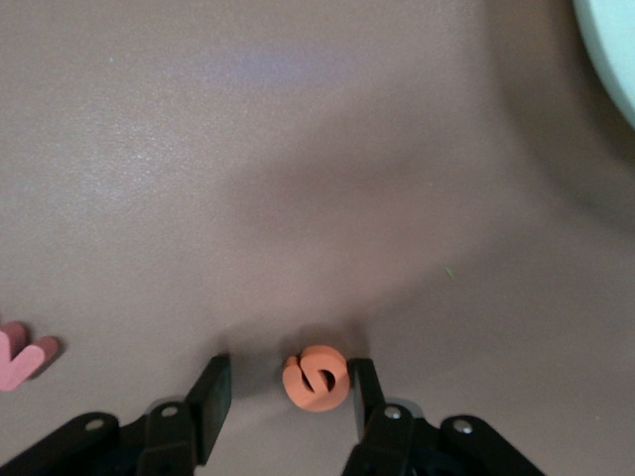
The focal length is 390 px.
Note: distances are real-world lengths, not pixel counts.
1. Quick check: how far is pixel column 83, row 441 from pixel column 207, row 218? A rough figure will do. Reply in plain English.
From pixel column 83, row 441 to pixel column 207, row 218 it is 3 in.
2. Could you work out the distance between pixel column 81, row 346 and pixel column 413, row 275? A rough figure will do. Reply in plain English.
Straight-line distance, pixel column 81, row 346 to pixel column 413, row 275: 5 in.
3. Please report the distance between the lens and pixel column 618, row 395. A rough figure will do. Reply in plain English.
The range from the camera to pixel column 618, row 395 is 6 in.
